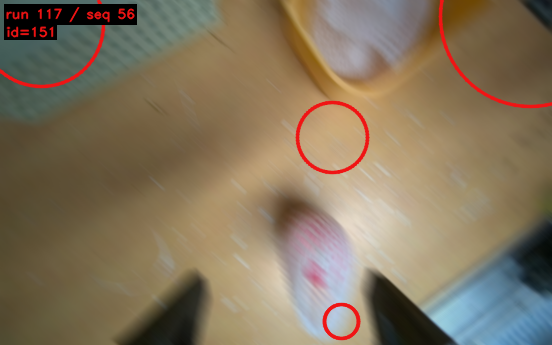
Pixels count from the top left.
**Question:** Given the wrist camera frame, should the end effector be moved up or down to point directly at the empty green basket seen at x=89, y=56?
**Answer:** Up.

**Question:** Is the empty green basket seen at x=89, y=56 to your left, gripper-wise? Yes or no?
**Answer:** Yes

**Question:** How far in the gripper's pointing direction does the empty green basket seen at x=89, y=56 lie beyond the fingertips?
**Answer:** About 170 millimetres, forward only.

